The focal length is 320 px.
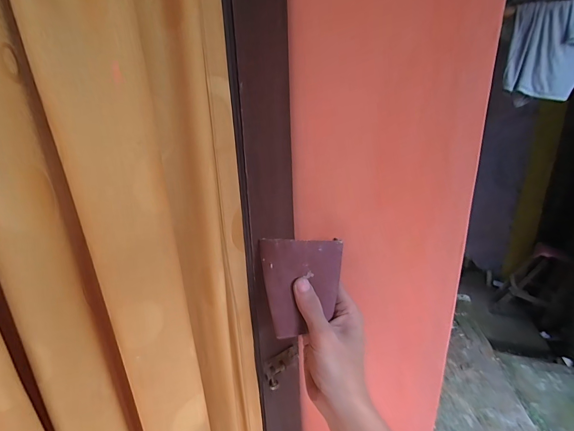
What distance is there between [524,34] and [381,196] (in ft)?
4.41

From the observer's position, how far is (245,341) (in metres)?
0.37

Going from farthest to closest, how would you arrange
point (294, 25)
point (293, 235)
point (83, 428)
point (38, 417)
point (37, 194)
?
point (293, 235)
point (294, 25)
point (83, 428)
point (38, 417)
point (37, 194)

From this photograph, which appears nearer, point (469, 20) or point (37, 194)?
point (37, 194)

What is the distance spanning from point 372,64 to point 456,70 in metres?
0.07

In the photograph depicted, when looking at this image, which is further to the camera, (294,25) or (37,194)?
(294,25)

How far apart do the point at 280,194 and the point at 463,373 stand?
206.4 centimetres

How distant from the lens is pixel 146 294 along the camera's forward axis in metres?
0.25

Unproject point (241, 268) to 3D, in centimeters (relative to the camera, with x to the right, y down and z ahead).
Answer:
(-4.9, 5.7, 34.4)

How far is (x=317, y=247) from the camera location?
1.103 feet

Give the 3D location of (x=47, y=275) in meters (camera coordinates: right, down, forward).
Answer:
(-0.162, 0.040, 0.217)

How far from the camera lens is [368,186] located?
338 mm

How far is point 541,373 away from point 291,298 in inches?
89.62

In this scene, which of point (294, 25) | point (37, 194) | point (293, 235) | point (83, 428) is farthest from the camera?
point (293, 235)

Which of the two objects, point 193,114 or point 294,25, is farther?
point 294,25

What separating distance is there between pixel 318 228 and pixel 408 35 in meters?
0.21

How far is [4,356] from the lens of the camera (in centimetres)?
20.3

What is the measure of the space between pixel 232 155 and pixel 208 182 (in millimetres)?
53

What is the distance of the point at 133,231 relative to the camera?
0.23 m

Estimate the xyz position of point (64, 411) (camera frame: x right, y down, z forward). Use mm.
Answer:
(-168, 147, 240)

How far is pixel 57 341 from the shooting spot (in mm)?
229

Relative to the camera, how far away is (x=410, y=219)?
32.2cm

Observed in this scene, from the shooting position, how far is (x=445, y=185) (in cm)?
29.4
